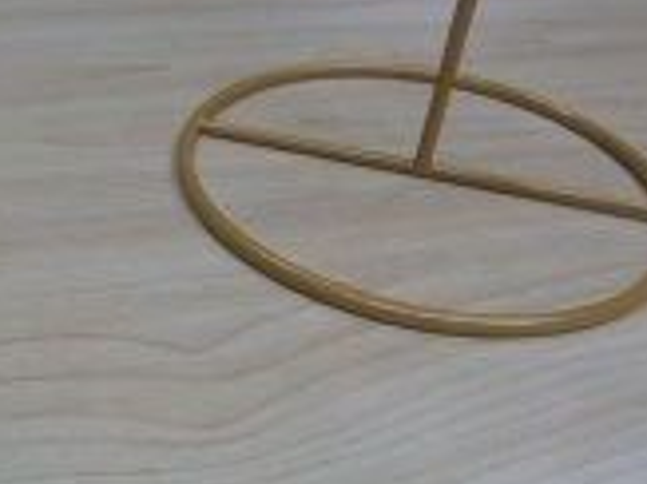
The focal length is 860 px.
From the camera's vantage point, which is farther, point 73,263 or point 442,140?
point 442,140

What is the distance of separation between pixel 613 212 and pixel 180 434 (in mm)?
169

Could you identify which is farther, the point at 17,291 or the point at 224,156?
the point at 224,156

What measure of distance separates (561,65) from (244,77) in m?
0.141

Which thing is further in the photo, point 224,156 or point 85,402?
point 224,156

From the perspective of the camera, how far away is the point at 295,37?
380mm

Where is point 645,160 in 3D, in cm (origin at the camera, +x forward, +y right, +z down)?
(31.6, 10.7, -2.7)

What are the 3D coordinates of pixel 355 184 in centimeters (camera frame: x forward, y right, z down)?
(28.5, 0.9, -1.8)

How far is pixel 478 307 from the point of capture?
24.0 cm

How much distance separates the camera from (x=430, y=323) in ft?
0.750

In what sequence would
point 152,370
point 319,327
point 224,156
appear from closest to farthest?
1. point 152,370
2. point 319,327
3. point 224,156

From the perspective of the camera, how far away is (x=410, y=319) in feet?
0.748

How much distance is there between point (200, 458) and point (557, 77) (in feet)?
0.853

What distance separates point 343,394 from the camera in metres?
0.205

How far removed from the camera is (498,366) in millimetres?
222

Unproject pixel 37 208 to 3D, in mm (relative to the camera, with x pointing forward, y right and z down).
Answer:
(249, -85, -10)

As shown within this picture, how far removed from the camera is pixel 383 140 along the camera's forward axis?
311 millimetres

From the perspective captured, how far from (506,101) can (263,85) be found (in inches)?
3.71

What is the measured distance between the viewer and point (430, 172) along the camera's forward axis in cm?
29.3

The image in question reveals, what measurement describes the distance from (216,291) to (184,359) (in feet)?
0.092

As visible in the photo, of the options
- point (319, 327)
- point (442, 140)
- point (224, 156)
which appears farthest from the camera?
point (442, 140)

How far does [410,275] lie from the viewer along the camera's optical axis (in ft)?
0.813

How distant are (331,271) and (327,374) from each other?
4.1 centimetres
